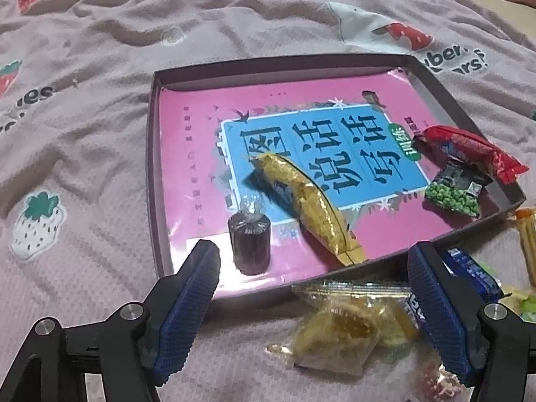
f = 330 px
The yellow snack bag at (316,213) appears at a camera distance of 8.6 inches.
The tray at (345,115) is at a depth of 12.9 inches.
Taking depth into account, the tray at (345,115) and the yellow snack bag at (316,213) are 5.5 inches apart.
A grasp on the yellow snack bag at (316,213) requires a jaw opening of about 1.0 inches.
At full length, the yellow snack bag at (316,213) measures close to 4.0 inches.
